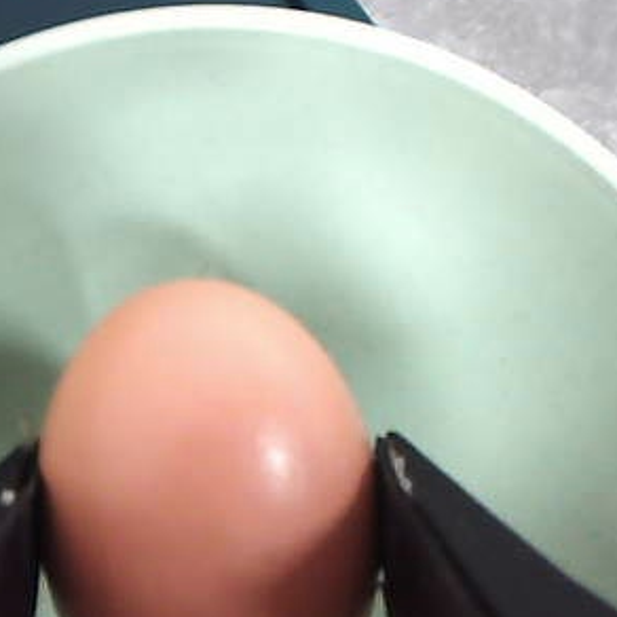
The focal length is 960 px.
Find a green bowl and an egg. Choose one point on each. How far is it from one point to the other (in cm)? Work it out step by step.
Green bowl: at (518, 313), depth ~ 13.9 cm
Egg: at (208, 546), depth ~ 10.5 cm
Difference across the image ~ 5.0 cm
Depth difference = 13.9 - 10.5 = 3.4 cm
Total distance = sqrt(difference across the image**2 + depth difference**2) = sqrt(5.0**2 + 3.4**2) = 6.0 cm
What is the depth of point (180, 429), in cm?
11.0
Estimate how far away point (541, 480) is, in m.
0.141
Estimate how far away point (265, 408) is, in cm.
11.2
